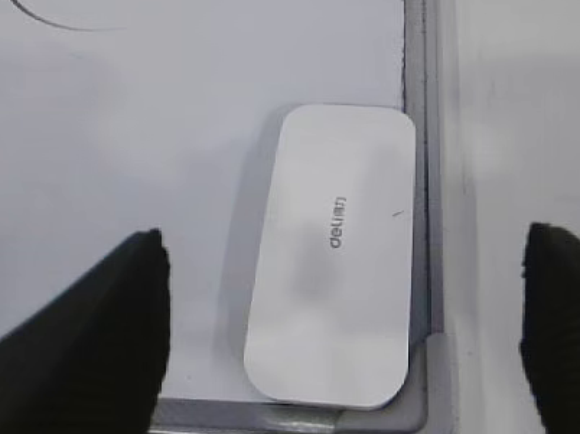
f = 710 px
Query: How far does the camera sit from the white eraser seen at 334,253? Roughly is fine. Spell it out.
Result: twenty-eight centimetres
